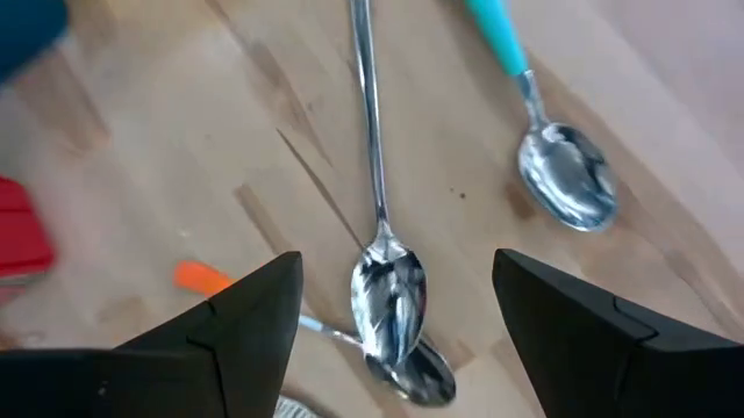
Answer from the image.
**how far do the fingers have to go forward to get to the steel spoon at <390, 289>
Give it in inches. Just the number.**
2.7

